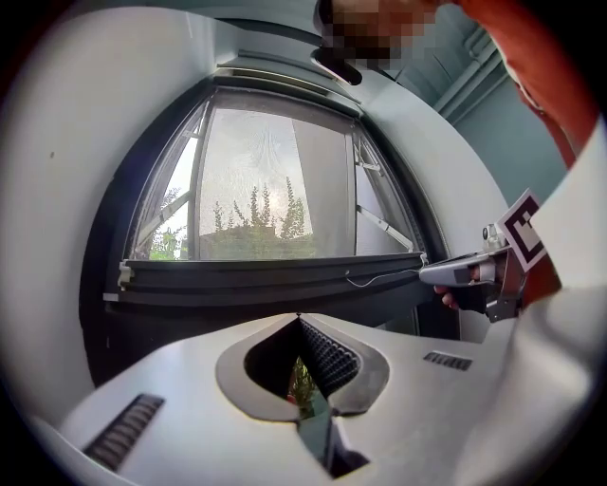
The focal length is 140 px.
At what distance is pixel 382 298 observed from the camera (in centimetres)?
25.0

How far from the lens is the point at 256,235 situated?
0.545 metres

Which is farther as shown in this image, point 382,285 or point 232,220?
point 232,220

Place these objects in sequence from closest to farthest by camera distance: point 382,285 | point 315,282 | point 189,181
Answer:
point 315,282 → point 382,285 → point 189,181

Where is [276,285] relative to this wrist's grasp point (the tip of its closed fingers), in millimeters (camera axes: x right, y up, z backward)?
(-41, -3, -74)

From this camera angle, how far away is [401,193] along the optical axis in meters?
0.413

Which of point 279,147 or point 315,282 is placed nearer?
point 315,282

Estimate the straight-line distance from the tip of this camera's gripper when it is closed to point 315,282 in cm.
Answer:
9.3

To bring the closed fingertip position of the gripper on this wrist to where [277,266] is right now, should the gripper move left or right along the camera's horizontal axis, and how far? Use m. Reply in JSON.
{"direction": "left", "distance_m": 0.041}

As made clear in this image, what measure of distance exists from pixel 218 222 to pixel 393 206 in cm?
65.0

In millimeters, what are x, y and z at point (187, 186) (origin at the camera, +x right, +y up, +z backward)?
(-373, 183, -379)

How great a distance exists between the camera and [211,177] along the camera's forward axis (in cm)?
45.6

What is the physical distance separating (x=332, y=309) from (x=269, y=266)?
0.115 m

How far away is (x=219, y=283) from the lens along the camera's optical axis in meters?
0.163

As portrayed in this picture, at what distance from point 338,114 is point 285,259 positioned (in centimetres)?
75.1

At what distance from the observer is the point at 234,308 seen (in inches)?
6.22

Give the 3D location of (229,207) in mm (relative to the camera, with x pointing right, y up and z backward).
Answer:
(-268, 132, -498)

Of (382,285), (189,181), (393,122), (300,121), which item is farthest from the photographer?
(300,121)

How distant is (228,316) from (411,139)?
0.747 meters

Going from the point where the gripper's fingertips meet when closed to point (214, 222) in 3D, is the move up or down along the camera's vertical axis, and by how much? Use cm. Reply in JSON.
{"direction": "up", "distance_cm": 12.7}

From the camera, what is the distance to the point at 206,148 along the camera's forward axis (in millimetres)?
428

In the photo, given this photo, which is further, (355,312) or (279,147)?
(279,147)

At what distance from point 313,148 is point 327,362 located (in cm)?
73.7

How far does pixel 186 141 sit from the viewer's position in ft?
1.065

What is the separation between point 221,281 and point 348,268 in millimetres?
190

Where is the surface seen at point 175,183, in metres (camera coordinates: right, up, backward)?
(-0.360, 0.169, -0.317)

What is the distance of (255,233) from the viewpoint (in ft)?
1.780
